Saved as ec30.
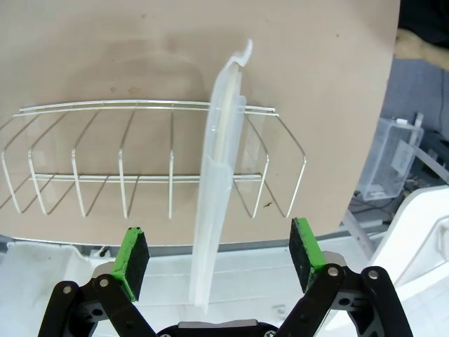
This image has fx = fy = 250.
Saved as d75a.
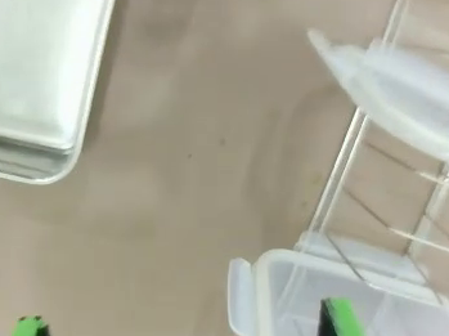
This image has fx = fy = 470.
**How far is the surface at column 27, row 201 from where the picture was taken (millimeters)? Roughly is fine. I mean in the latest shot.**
351 millimeters

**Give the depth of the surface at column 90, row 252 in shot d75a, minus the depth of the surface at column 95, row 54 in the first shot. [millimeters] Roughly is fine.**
150 millimeters

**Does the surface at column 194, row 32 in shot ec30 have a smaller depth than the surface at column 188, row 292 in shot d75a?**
Yes

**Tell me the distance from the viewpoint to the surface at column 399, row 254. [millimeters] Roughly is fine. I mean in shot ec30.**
528 millimeters

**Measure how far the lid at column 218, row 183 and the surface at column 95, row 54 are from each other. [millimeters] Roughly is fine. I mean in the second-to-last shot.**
199 millimeters

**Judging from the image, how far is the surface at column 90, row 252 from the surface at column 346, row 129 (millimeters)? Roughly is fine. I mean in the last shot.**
224 millimeters

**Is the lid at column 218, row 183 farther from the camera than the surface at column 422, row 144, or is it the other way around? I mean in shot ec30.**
The surface at column 422, row 144

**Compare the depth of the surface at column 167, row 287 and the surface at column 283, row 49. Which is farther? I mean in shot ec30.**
The surface at column 167, row 287

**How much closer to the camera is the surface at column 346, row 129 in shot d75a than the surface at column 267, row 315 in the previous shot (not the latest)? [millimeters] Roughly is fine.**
864 millimeters

